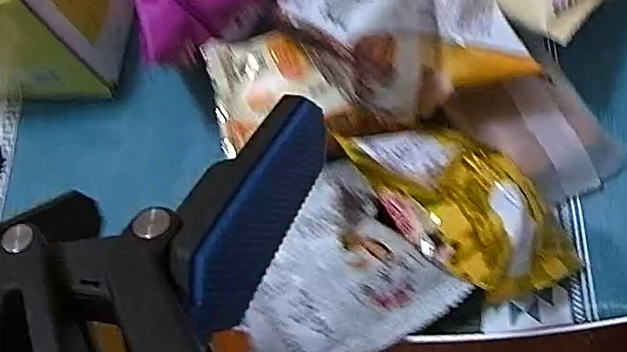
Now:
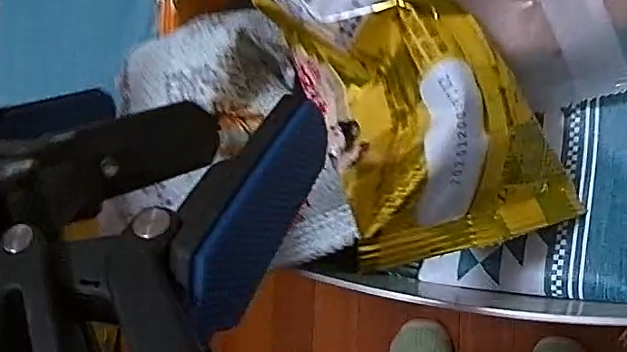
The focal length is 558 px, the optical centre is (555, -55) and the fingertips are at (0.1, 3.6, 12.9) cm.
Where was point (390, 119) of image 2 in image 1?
[467, 223]
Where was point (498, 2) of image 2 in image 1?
[506, 141]
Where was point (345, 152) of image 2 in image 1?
[438, 250]
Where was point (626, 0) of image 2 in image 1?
[589, 129]
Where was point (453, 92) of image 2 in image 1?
[513, 199]
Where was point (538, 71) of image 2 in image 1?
[540, 181]
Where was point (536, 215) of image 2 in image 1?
[562, 269]
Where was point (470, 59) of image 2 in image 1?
[514, 179]
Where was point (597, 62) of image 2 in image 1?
[576, 170]
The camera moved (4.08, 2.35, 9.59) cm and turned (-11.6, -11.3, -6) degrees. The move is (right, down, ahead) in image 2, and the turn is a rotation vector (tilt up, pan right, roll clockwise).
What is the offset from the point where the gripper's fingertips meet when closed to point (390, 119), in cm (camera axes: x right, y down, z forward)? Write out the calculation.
Match in image 1: (467, 223)
Lens distortion: large, but it has little effect on this depth
Corrected for the turn = (467, 223) rotated by (11.6, 11.3, 6) degrees = (560, 86)
Disparity in x = 560 - 390 = 170 px
Pixels from centre = 560 - 555 = 5 px
Depth = (focal length · move right - pixels from centre · move ahead) / disparity = (558 · 4.08 - 5 · 9.59) / 170 = (2276.64 - 47.95) / 170 = 2228.69 / 170 = 13.1 cm
Right of the camera ≈ -4.1 cm
Down from the camera ≈ 4.4 cm
From the fingertips = (right, down, depth) - fingertips = (-4.1, 4.4, 13.1) - (0.1, 3.6, 12.9) = (-4.2, 0.8, 0.2) cm
Would closing now pinch that exact spot? maybe
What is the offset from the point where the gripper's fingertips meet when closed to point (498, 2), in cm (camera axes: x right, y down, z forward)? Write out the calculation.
Match in image 1: (506, 141)
Lens distortion: small
Corrected for the turn = (506, 141) rotated by (11.6, 11.3, 6) degrees = (603, 21)
Disparity in x = 603 - 498 = 105 px
Pixels from centre = 603 - 555 = 48 px
Depth = (focal length · move right - pixels from centre · move ahead) / disparity = (558 · 4.08 - 48 · 9.59) / 105 = (2276.64 - 460.32) / 105 = 1816.32 / 105 = 17.3 cm
Right of the camera = (x - centre x) · depth / focal length = (498 - 555) · 17.3 / 558 = -1.8 cm
Down from the camera = (y - centre y) · depth / focal length = (2 - (-55)) · 17.3 / 558 = 1.8 cm
From the fingertips = (right, down, depth) - fingertips = (-1.8, 1.8, 17.3) - (0.1, 3.6, 12.9) = (-1.9, -1.8, 4.4) cm
Would closing now pinch that exact spot? no
